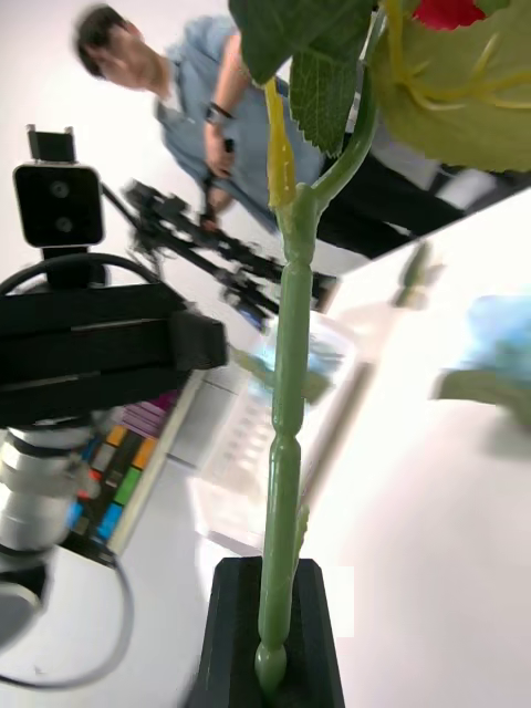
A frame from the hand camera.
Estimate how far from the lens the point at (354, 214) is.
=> Depth: 1.58 m.
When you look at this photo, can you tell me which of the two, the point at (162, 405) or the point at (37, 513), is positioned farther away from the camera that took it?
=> It's the point at (162, 405).
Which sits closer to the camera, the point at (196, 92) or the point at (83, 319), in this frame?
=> Looks like the point at (83, 319).
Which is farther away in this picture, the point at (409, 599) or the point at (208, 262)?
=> the point at (208, 262)
